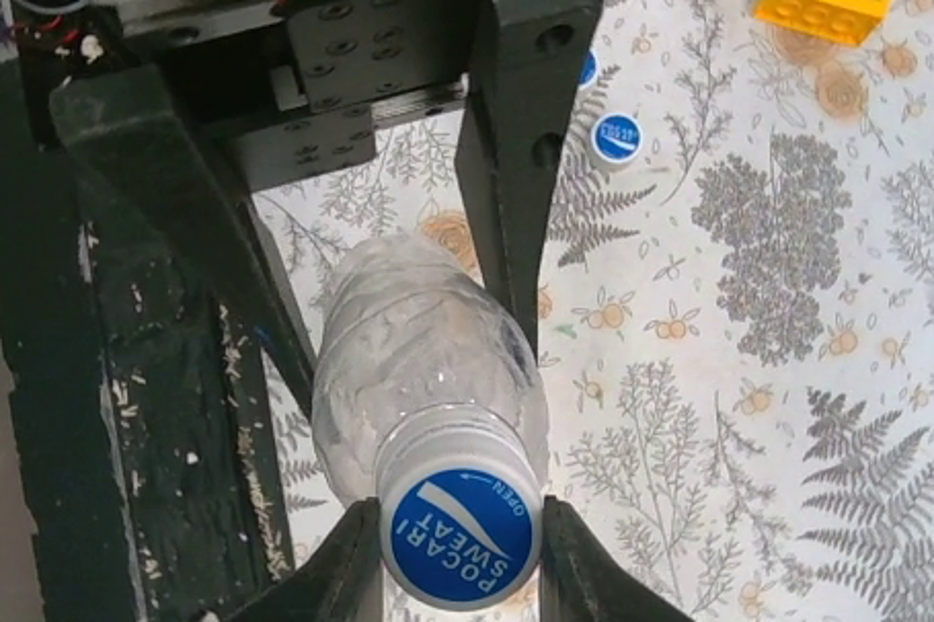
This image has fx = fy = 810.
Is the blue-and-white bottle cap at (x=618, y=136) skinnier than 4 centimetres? yep
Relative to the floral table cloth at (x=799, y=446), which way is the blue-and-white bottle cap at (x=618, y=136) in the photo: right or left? left
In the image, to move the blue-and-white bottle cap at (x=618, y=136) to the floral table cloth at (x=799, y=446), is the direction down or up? down
